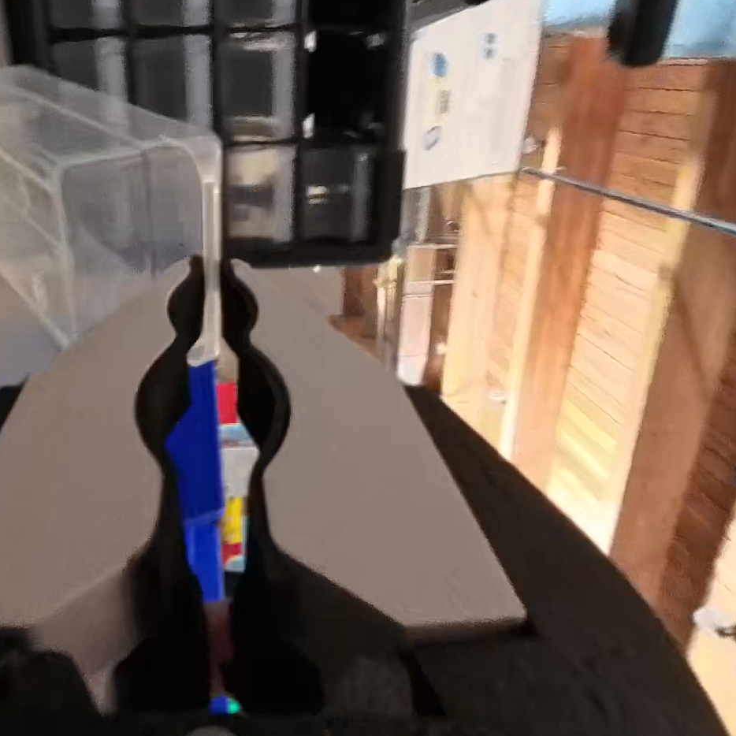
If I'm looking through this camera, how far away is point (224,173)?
Approximately 355 mm.
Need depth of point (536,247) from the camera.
Approximately 4847 mm.
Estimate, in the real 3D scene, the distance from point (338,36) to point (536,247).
Approximately 4672 mm.
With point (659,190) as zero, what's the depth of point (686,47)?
Approximately -1601 mm.
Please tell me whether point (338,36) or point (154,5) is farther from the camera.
Point (338,36).
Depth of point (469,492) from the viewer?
Approximately 84 mm.
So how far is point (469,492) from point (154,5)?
Approximately 328 mm.
